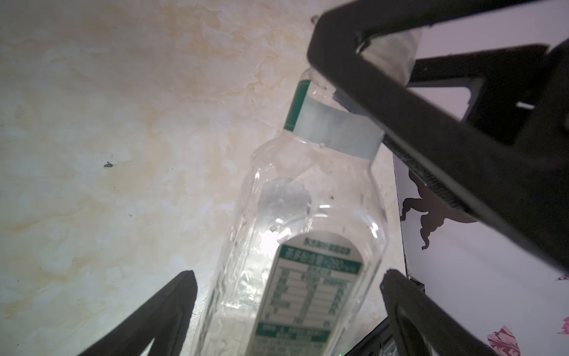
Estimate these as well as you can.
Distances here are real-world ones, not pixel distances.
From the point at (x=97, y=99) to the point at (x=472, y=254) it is 0.748 meters.
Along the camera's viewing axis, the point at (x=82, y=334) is 0.214 meters out.
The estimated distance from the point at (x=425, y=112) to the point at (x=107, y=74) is 0.321 meters.
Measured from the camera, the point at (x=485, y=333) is 0.471 meters away.
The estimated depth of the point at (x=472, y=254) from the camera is 0.469 meters.
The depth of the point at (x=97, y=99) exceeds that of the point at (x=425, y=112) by 0.180 meters.
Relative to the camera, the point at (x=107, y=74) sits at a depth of 0.233 meters.
